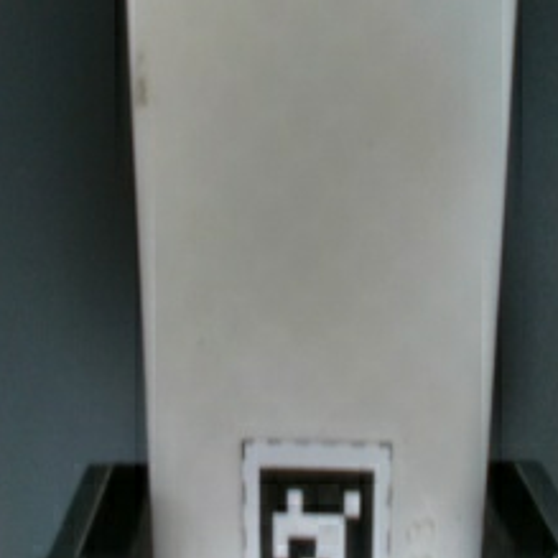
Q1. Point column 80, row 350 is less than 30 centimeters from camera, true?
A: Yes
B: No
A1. A: Yes

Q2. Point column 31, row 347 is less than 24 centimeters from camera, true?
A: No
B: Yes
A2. B: Yes

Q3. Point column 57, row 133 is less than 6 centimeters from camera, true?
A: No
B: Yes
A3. A: No

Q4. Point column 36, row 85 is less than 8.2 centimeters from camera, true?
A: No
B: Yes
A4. A: No

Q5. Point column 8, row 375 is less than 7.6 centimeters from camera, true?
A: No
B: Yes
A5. A: No

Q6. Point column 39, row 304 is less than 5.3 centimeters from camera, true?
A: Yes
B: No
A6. B: No

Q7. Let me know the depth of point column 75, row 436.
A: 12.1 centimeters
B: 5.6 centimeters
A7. A: 12.1 centimeters

